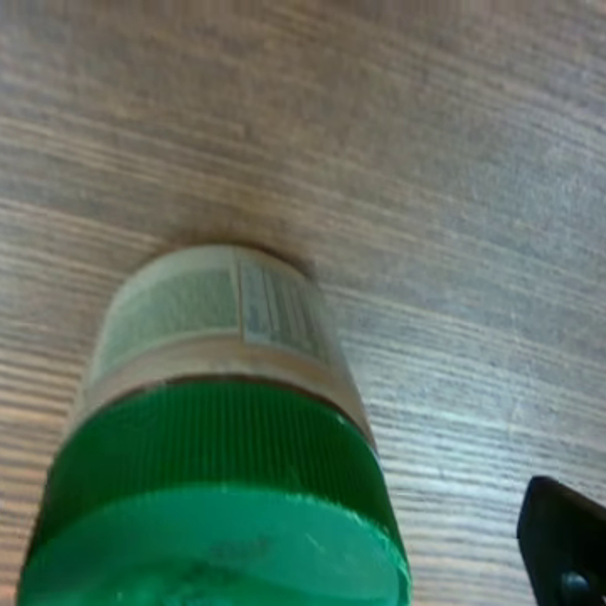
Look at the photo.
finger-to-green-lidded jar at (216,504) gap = 0.8 in.
